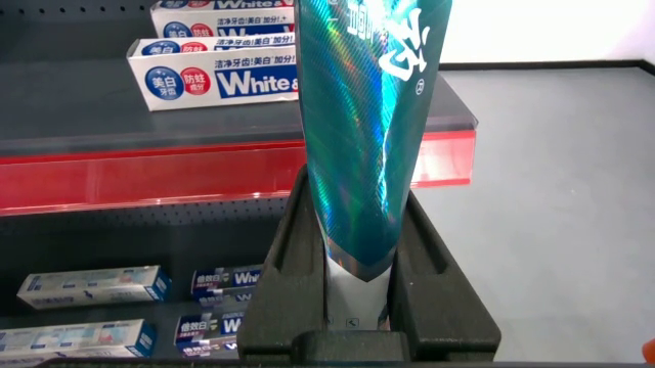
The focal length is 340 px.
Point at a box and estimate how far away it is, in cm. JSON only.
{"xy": [135, 284], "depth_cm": 56.1}
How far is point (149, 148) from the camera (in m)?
0.226
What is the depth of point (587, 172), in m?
1.398
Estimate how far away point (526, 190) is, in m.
1.335
